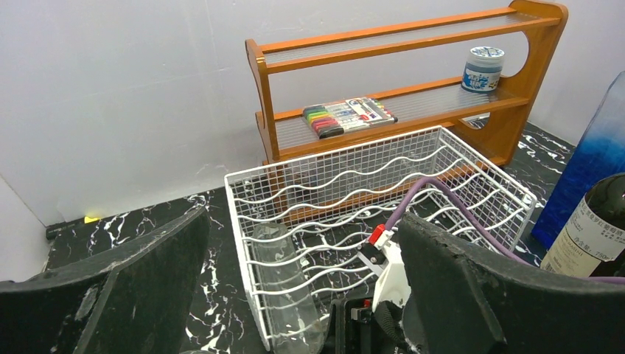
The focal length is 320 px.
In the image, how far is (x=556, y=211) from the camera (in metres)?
0.482

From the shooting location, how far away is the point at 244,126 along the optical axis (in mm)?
662

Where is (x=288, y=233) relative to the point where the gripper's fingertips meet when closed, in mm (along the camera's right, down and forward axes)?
(-29, 74, 401)

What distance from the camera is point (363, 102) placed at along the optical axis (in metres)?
0.584

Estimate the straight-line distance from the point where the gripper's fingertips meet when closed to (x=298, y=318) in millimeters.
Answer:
343

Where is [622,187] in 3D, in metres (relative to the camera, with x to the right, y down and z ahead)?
(0.316, 0.008, 0.316)

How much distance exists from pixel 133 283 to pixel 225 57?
22.15 inches

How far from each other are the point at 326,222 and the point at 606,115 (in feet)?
1.365

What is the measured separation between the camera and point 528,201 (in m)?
0.413

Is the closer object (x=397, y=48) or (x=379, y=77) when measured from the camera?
(x=397, y=48)

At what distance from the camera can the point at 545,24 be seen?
48.6 centimetres

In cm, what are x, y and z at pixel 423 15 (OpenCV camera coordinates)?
(24.5, -34.5, 66.3)

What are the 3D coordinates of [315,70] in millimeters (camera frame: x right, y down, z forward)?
(17, -221, 643)

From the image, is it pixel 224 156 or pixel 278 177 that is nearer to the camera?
pixel 278 177

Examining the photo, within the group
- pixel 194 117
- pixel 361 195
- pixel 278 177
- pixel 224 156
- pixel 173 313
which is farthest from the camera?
pixel 224 156

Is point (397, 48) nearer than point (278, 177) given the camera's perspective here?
Yes

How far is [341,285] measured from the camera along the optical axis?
0.481 meters

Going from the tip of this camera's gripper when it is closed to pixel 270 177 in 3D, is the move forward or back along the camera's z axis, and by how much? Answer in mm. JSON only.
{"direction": "forward", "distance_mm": 345}

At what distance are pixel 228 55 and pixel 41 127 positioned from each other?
1.127 ft

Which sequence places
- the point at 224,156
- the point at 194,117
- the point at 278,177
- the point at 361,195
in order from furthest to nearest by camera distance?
the point at 224,156
the point at 194,117
the point at 361,195
the point at 278,177

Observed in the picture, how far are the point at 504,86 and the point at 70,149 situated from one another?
82.4cm

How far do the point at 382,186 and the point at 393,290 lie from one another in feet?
0.982

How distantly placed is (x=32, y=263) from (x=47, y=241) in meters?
0.061

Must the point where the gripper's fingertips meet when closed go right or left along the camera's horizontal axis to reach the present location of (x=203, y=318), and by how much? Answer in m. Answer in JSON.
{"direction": "left", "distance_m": 0.146}

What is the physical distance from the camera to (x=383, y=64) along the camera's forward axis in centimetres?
68.8

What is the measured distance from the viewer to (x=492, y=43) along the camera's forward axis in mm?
754

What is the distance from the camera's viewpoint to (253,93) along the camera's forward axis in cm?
63.3
